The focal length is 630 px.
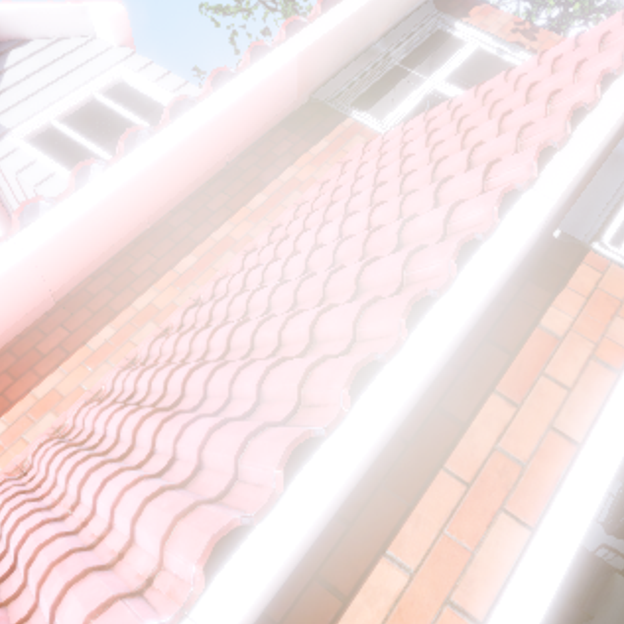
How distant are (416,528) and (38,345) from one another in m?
3.69

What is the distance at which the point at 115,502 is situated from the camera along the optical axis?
2.45 m

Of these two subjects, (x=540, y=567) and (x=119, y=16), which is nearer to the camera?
(x=540, y=567)

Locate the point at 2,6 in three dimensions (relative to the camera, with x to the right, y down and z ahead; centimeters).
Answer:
(-311, -310, 658)

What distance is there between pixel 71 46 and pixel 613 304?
630 centimetres

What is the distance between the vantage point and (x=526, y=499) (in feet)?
7.04

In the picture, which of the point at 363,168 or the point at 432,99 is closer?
the point at 363,168

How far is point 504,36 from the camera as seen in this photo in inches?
282

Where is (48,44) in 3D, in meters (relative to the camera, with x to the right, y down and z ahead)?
(-2.75, -2.82, 6.80)

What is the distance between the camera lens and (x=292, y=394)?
2.26m

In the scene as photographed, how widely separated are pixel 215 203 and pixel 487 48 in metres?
3.79

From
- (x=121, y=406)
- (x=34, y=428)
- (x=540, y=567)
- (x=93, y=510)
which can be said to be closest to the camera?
(x=540, y=567)

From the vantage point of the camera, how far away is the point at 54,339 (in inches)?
192

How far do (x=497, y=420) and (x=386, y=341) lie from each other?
1.77 ft

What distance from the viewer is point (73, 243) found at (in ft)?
15.9

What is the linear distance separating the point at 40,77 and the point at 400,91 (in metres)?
4.28

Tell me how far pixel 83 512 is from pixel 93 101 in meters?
5.20

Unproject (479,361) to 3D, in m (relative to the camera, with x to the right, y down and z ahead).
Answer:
(0.66, 0.19, 2.44)

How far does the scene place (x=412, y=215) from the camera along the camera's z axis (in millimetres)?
2993

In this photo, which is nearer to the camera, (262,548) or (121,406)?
(262,548)

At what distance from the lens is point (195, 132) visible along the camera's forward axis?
17.4 feet

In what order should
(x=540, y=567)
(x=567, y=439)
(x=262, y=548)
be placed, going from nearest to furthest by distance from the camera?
(x=262, y=548)
(x=540, y=567)
(x=567, y=439)

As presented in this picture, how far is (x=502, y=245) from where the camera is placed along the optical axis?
7.86ft
